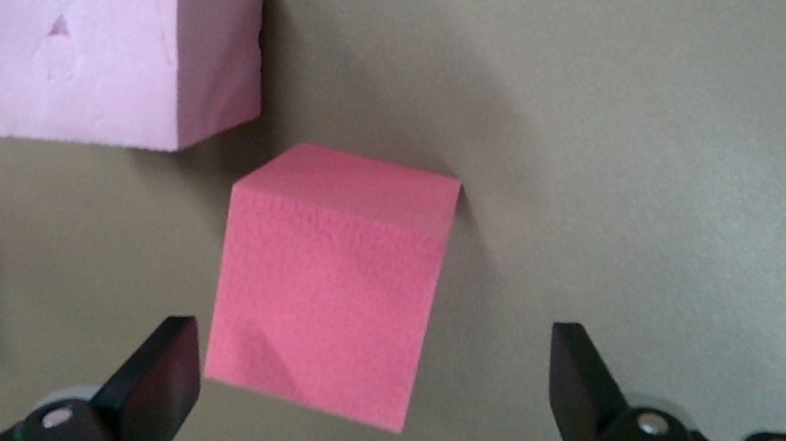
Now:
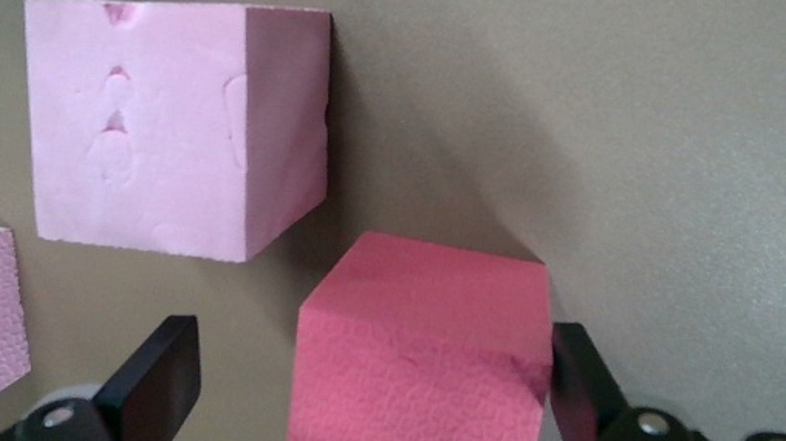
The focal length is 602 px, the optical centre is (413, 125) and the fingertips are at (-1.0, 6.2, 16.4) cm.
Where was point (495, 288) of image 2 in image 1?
[409, 189]
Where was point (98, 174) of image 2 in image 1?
[44, 74]
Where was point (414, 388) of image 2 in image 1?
[327, 258]
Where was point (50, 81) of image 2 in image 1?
out of view
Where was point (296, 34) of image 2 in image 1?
out of view
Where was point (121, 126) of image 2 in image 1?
[65, 29]
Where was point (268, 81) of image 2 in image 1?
out of view
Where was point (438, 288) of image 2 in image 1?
[356, 184]
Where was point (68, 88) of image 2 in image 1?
out of view
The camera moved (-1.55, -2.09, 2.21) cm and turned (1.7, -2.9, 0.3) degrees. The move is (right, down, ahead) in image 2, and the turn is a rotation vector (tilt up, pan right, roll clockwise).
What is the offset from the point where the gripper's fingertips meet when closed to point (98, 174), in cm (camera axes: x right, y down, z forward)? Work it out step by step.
Match in image 1: (44, 74)
Lens distortion: small
Corrected for the turn = (44, 74) rotated by (-1.7, 2.9, -0.3) degrees = (85, 95)
Parallax in y = 95 - 174 = -79 px
Pixels from centre = 95 - 125 = -30 px
Depth = (focal length * move down - pixels from centre * move ahead) / parallax = (602 * (-2.09) - (-30) * 2.21) / (-79) = (-1258.18 - (-66.3)) / (-79) = -1191.88 / (-79) = 15.1 cm
Right of the camera = (x - centre x) * depth / focal length = (98 - 413) * 15.1 / 602 = -7.9 cm
Down from the camera = (y - centre y) * depth / focal length = (174 - 125) * 15.1 / 602 = 1.2 cm
Offset = (right, down, depth) - fingertips = (-7.9, 1.2, 15.1) - (-1.0, 6.2, 16.4) = (-6.9, -5.0, -1.3) cm
If I closed now, would that point be between the fingertips? no
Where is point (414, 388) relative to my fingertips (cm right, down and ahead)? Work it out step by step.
Match in image 1: (327, 258)
Lens distortion: small
Corrected for the turn = (327, 258) rotated by (-1.7, 2.9, -0.3) degrees = (358, 276)
Parallax in y = 276 - 388 = -112 px
Pixels from centre = 276 - 125 = 151 px
Depth = (focal length * move down - pixels from centre * move ahead) / parallax = (602 * (-2.09) - 151 * 2.21) / (-112) = (-1258.18 - 333.71) / (-112) = -1591.89 / (-112) = 14.2 cm
Right of the camera = (x - centre x) * depth / focal length = (414 - 413) * 14.2 / 602 = 0.0 cm
Down from the camera = (y - centre y) * depth / focal length = (388 - 125) * 14.2 / 602 = 6.2 cm
Offset = (right, down, depth) - fingertips = (0.0, 6.2, 14.2) - (-1.0, 6.2, 16.4) = (1.0, 0.0, -2.2) cm
If I closed now, would that point be between the fingertips? yes
